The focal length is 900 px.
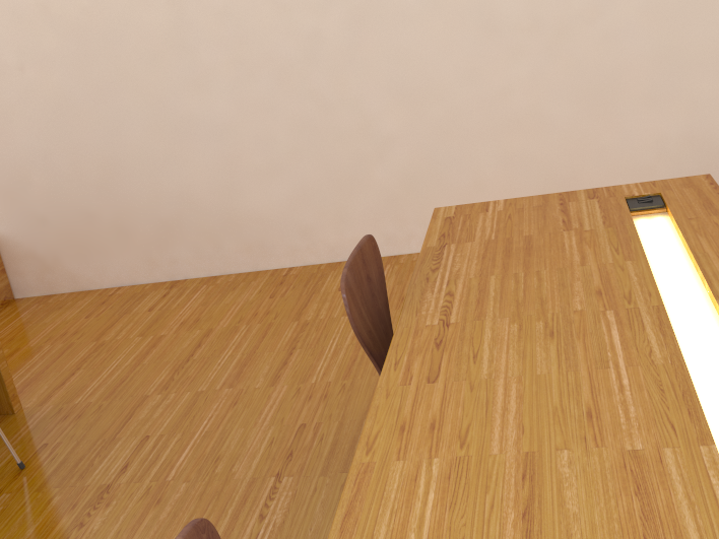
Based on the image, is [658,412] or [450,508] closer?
[450,508]

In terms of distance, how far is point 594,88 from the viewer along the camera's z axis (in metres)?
3.76

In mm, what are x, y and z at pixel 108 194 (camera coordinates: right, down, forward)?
(-1202, -360, 4322)

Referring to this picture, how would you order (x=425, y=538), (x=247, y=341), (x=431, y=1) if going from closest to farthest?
(x=425, y=538), (x=247, y=341), (x=431, y=1)

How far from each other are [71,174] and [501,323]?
10.2 ft

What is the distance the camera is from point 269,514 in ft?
7.75

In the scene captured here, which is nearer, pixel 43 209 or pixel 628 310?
pixel 628 310

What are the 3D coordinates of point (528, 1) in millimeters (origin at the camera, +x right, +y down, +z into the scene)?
(696, -1104, 3684)

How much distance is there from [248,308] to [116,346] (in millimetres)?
563

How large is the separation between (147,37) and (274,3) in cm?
61

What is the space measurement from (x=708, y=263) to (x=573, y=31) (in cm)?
210

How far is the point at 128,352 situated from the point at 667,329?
2.52m

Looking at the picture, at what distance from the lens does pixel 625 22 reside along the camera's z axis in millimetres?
3649

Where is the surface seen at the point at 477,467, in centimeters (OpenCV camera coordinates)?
(17, 28, 129)

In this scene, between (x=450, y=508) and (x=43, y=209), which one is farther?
(x=43, y=209)

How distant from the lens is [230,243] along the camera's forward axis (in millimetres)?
4302

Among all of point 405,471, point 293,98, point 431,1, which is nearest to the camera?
point 405,471

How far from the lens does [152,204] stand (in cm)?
430

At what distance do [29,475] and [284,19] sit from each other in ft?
7.03

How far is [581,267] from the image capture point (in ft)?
6.39

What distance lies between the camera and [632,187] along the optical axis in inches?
95.9

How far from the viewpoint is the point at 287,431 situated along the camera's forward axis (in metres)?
2.76

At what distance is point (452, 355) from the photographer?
165 centimetres
